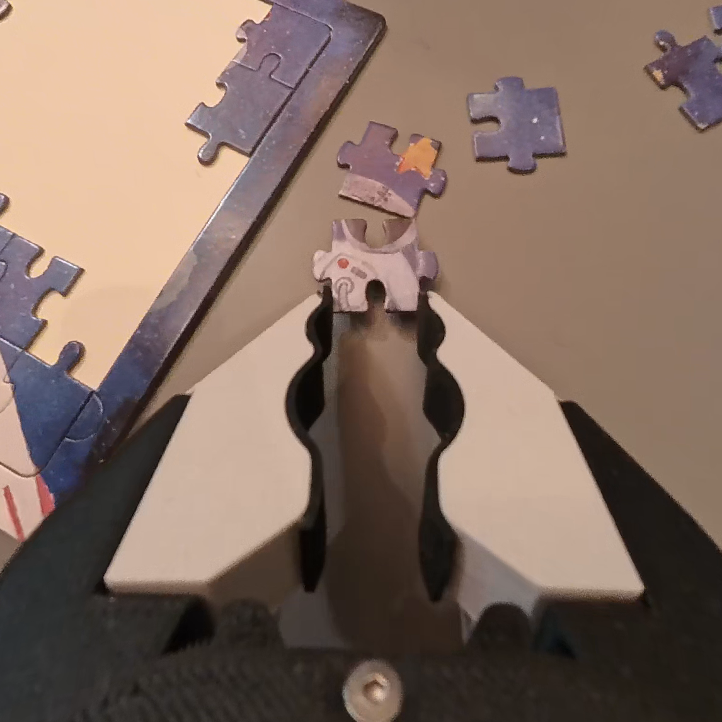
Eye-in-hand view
Which is closer to where the photo was taken from, the orange star @ 391,168 or the surface at 495,444?
Answer: surface at 495,444
Less than 0.1 metres between the lens and the surface at 378,220?
Answer: no
Would you say the surface at 666,54 lies more than 0.1 metres from where the camera is?
Answer: yes
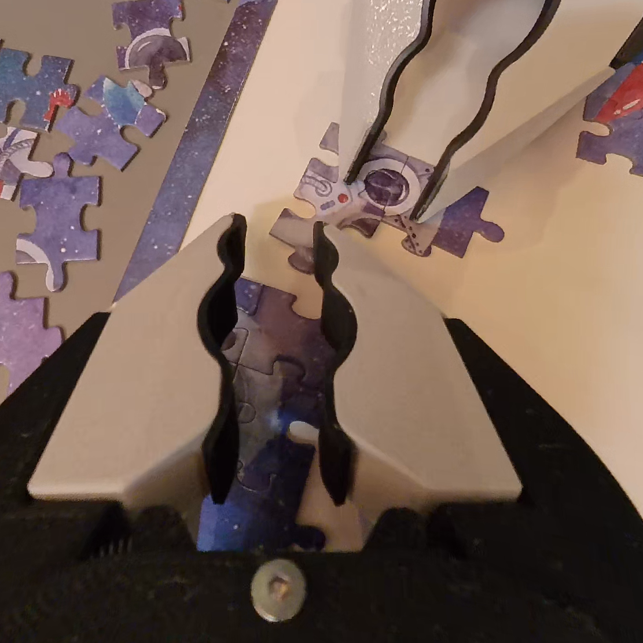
Which is closer to where the photo was taken from, the cream puzzle board @ 513,318 or the surface at 366,139?
Answer: surface at 366,139
Less than 0.1 metres between the lens and the surface at 157,65?
Answer: no
Would you say the surface at 386,216 lies more than 0.36 metres from where the camera is?
Answer: no
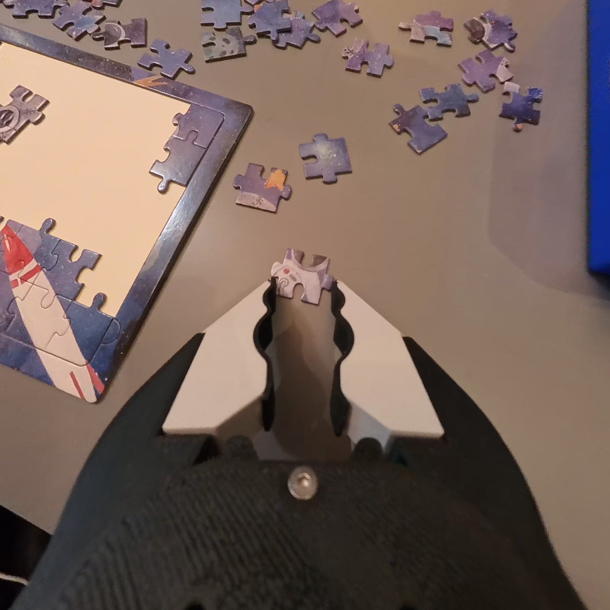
Which is closer to where the photo was taken from, the surface at 606,534 or the surface at 437,409?
Answer: surface at 437,409
Less than 0.08 metres between the lens and the surface at 5,300?
Answer: no
Would you say the grey worktop @ 429,297 lies more than 0.1 metres from where the camera is?
Answer: yes
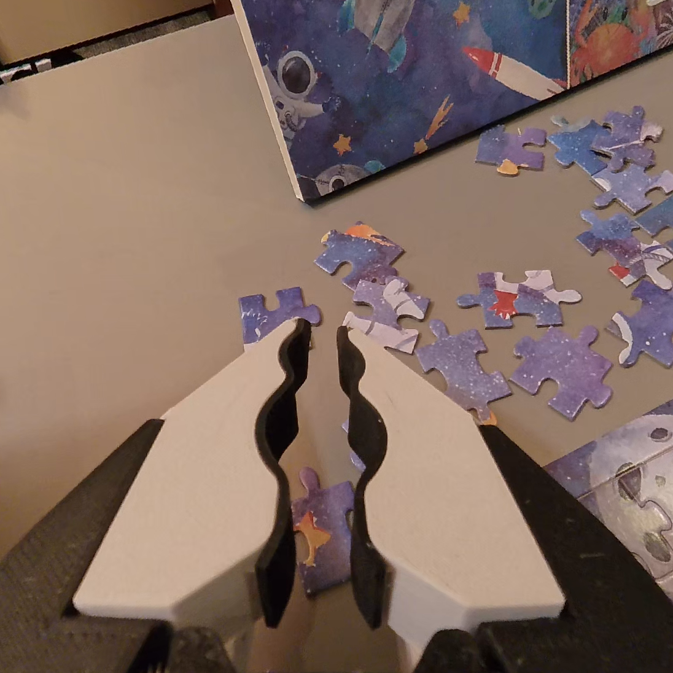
Which is closer to where the photo was taken from, the surface at 200,276 or the orange star @ 323,529?
Answer: orange star @ 323,529
Less than 0.1 metres between the lens and the surface at 290,277?
Answer: no
Would you say the surface at 87,89 lies more than 0.12 metres from where the camera is?
Answer: yes
